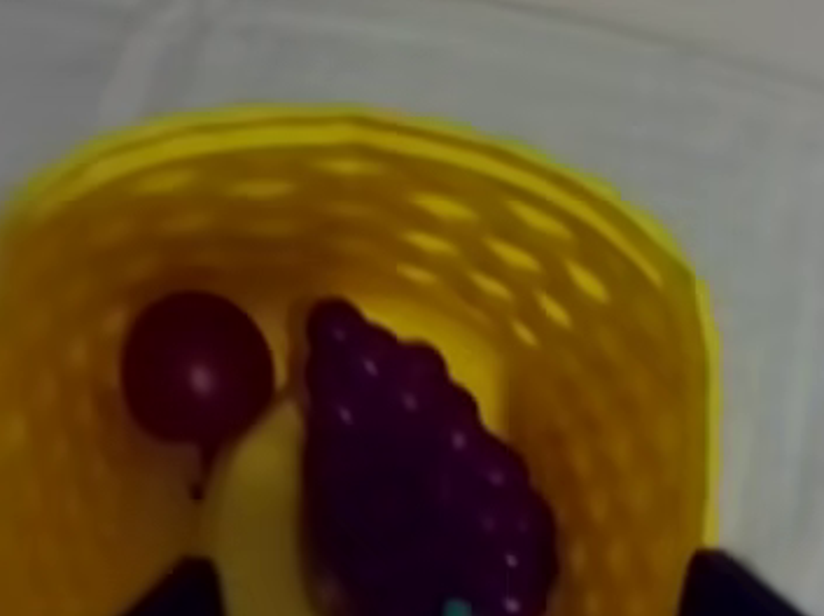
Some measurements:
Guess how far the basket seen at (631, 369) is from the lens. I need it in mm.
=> 252mm.
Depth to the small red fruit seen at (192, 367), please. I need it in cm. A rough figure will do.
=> 29cm.
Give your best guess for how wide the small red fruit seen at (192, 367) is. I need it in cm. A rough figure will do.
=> 5cm.
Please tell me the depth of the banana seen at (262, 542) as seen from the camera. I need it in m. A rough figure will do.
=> 0.28m.
